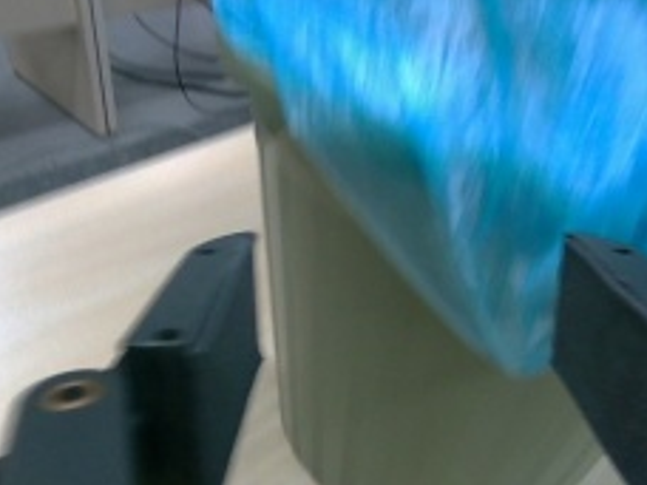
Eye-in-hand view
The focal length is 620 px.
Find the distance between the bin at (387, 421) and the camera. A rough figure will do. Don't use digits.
Two hundred eighteen millimetres.
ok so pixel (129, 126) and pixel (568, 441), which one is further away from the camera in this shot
Pixel (129, 126).
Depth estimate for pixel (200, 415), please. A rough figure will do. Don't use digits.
Seventy-six millimetres.
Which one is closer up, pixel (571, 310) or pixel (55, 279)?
Pixel (571, 310).
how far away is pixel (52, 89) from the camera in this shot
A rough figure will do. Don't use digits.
One thousand eight hundred eighty-seven millimetres.
